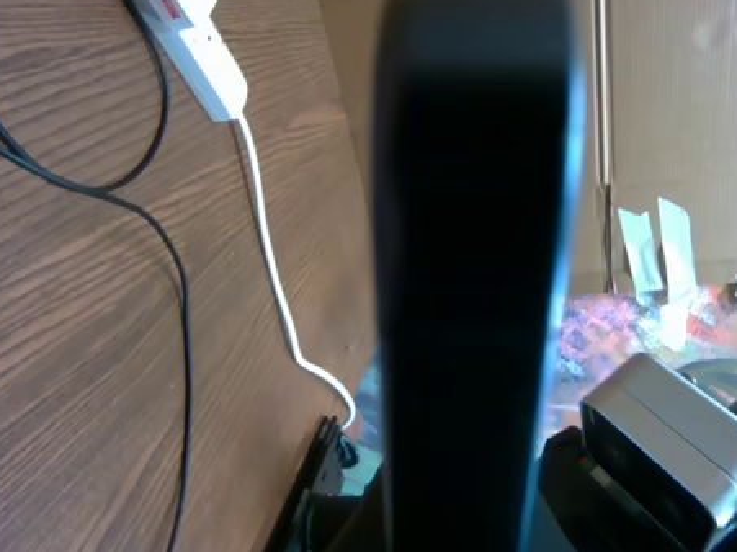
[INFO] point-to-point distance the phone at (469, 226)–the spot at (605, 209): 981 millimetres
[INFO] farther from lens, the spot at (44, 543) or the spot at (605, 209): the spot at (605, 209)
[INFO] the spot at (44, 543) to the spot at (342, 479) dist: 404 millimetres
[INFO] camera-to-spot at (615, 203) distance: 912 millimetres
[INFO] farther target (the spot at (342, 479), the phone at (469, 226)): the spot at (342, 479)
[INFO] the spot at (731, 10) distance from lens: 741 millimetres
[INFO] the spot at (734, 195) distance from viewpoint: 860 millimetres
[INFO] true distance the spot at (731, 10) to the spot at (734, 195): 303 millimetres
